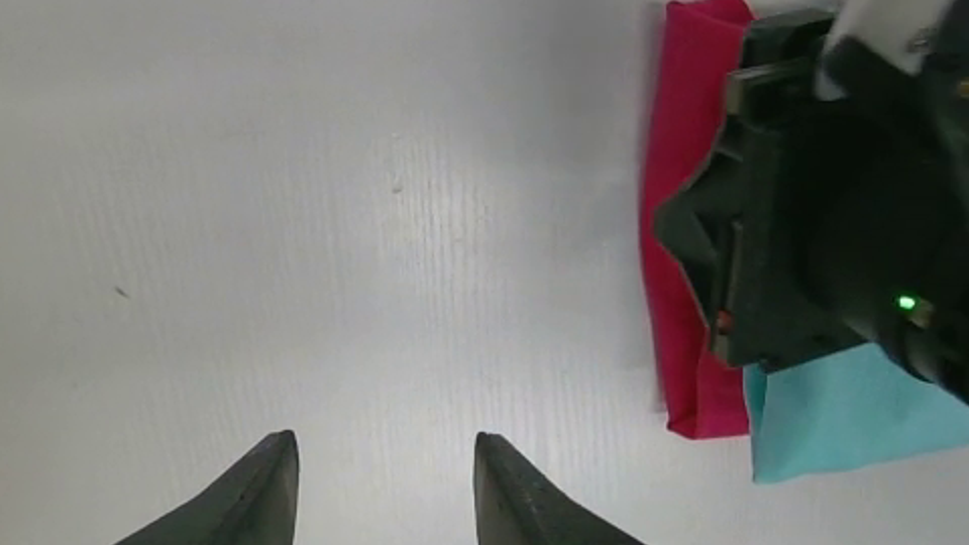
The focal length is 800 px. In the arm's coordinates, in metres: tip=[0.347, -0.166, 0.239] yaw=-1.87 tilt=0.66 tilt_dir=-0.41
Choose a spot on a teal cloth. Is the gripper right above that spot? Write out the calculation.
Teal cloth: pixel (842, 412)
Going straight down, the gripper lands at: (349, 281)
Gap right in the picture ≈ 0.188 m
Gap up in the picture ≈ -0.040 m
Picture right, in the arm's axes = (cos(yaw), sin(yaw)) = (cos(-1.87), sin(-1.87)) = (-0.295, -0.956)
Picture up, in the arm's axes = (-sin(yaw), cos(yaw)) = (0.956, -0.295)
Move = gap right * picture right + gap up * picture up = 0.188 * (-0.295, -0.956) + (-0.040) * (0.956, -0.295) = (-0.094, -0.168) m
Target = tip + move = (0.347, -0.166) + (-0.094, -0.168) = (0.253, -0.334) m
Length of the move = sqrt((-0.094)^2 + (-0.168)^2) = 0.193 m
Lined up (within 0.02 m)? 0.193 >= 0.02, so no
